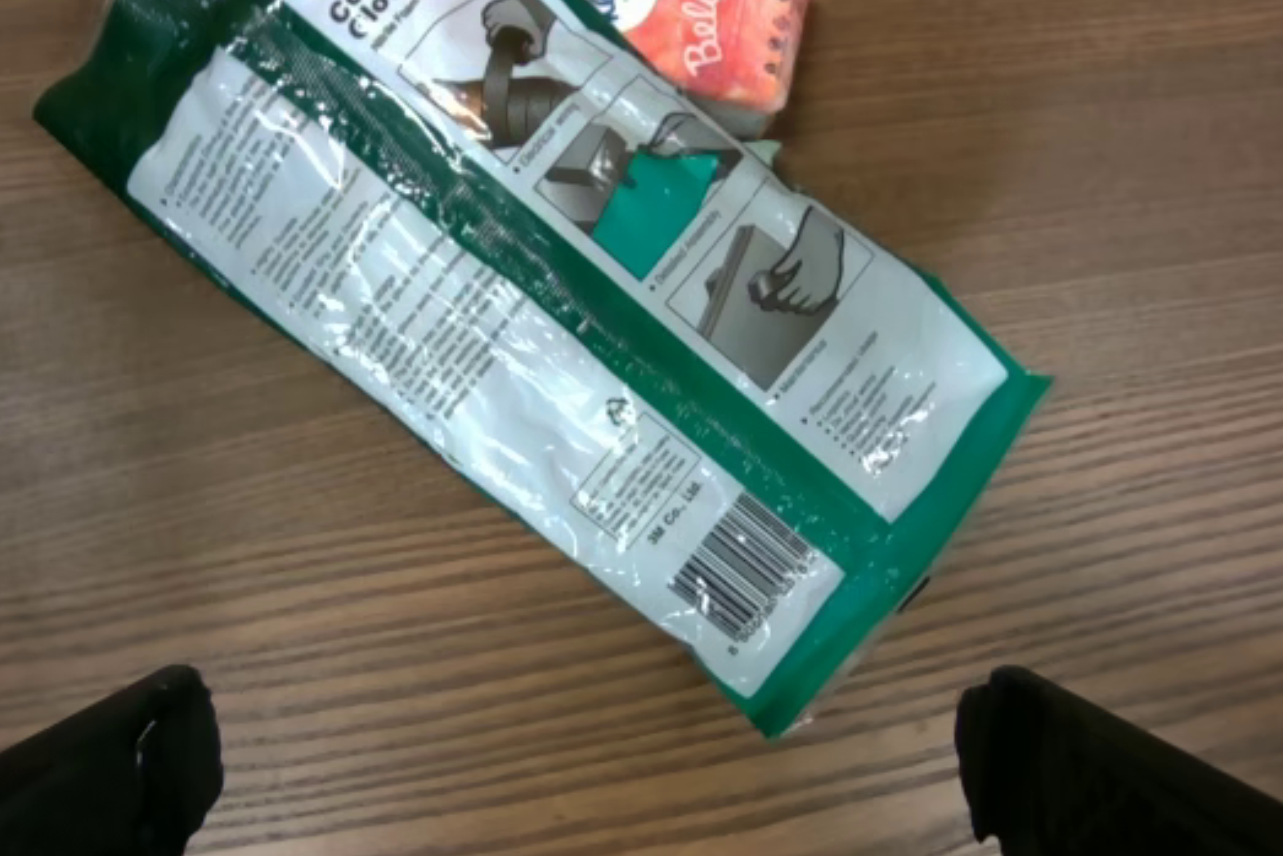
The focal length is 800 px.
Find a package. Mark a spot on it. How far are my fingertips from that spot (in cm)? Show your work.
Where the fingertips would meet: at (593, 708), depth ≈ 9.5 cm
Package: at (727, 398), depth ≈ 22.5 cm
Forward = object depth − fingertip depth = 22.5 − 9.5 = 13.0 cm
Right of the fingertips ≈ 3.6 cm
Down from the fingertips ≈ -4.2 cm
Total distance = √(forward² + right² + down²) = √(13.0² + 3.6² + (-4.2)²) = 14.1 cm
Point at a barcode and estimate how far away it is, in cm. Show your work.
Position in the image: (742, 570)
Edge pixels: (704, 617), (781, 521)
Apparent span = √((781 − 704)² + (617 − 521)²) = 123 px
Actual span ≈ 3.6 cm
Depth = focal length × actual span ÷ apparent span = 800 × 3.6 ÷ 123 = 23.4 cm
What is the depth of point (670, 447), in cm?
22.6
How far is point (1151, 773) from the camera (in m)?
0.068
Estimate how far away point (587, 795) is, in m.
0.255
